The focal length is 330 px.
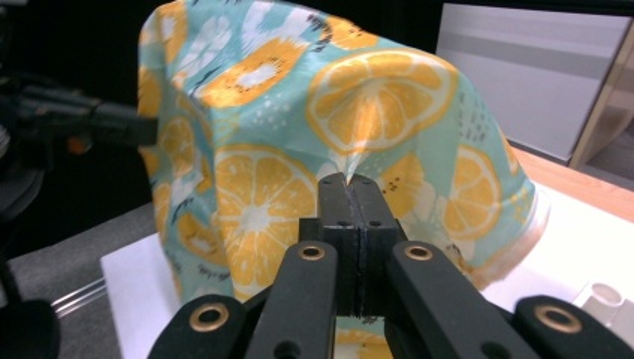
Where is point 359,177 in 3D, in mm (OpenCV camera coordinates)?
(16, -1, 118)

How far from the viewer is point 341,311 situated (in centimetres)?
8.2

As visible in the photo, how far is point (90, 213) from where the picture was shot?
4.023 feet

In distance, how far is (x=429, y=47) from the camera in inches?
52.20

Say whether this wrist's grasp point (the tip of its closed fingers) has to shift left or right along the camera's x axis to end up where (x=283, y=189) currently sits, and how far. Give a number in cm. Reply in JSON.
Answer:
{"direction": "left", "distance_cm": 2.4}

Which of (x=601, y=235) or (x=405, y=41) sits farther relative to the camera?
(x=405, y=41)

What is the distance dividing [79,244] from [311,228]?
161.1 cm

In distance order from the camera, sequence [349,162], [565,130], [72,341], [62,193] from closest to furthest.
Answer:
[349,162], [72,341], [62,193], [565,130]

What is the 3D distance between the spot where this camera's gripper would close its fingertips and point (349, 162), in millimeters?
24

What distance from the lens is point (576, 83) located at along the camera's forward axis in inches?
46.57

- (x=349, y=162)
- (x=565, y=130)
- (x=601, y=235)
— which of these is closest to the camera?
(x=349, y=162)

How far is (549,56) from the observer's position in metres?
1.215

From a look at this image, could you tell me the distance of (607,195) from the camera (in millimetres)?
418

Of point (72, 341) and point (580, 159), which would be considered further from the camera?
point (580, 159)

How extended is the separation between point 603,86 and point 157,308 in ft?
4.912

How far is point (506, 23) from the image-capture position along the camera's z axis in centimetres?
128.6

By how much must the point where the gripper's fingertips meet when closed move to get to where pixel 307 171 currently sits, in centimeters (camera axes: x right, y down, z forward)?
(-1.3, -1.0, 3.1)

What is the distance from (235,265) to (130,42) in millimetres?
1113

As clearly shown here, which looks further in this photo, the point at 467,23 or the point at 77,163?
the point at 467,23

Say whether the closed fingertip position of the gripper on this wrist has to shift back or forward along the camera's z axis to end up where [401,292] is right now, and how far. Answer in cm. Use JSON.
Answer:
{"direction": "back", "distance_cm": 4.8}

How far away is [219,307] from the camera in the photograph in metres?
0.058

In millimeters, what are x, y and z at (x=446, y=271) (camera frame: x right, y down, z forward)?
(25, 18, 63)

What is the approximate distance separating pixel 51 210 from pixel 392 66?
141.6cm

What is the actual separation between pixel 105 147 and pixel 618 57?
1.779 meters

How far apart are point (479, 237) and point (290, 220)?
86 mm

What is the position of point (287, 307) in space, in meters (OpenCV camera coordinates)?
(-0.005, 0.022, 0.055)

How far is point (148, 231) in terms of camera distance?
4.463 ft
